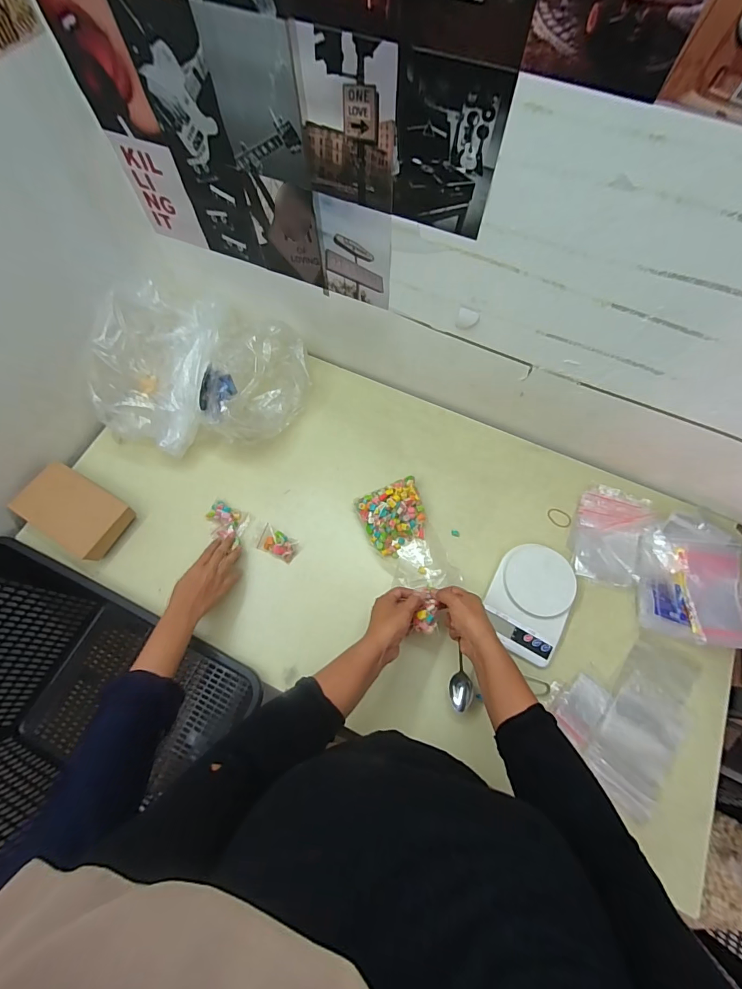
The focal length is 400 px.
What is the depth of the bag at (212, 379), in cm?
75.7
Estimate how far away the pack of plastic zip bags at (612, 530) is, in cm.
69.8
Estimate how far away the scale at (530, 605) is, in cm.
65.6
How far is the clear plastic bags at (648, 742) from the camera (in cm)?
60.3
